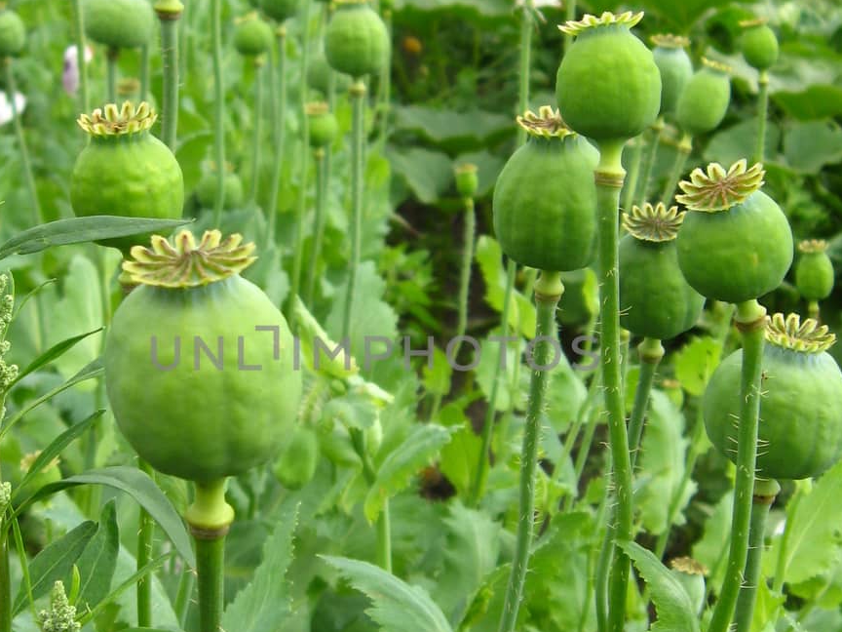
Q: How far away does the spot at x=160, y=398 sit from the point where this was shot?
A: about 422 mm
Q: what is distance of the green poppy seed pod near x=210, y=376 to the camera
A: about 422 mm
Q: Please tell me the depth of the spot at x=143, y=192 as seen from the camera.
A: about 522 mm
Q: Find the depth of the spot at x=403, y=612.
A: about 679 mm
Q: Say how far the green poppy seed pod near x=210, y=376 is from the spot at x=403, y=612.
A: about 273 mm
